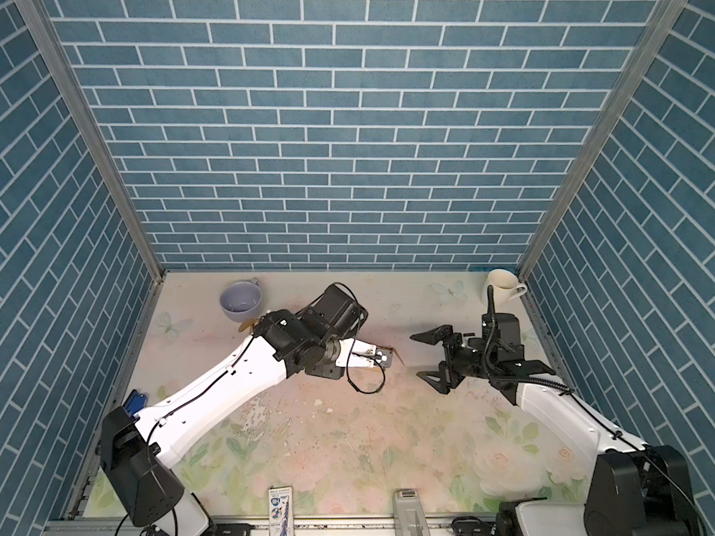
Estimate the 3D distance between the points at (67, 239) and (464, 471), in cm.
101.5
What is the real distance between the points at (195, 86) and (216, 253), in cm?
49.8
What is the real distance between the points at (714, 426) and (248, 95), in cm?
110.2
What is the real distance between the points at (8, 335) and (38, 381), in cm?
11.9
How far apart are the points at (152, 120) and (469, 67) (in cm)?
72.6
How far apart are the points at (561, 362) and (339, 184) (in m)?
0.796
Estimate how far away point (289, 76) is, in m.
0.832
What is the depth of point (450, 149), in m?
0.963
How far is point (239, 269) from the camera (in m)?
1.282
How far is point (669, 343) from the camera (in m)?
0.744
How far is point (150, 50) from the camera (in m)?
0.794
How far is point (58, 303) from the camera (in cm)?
81.0
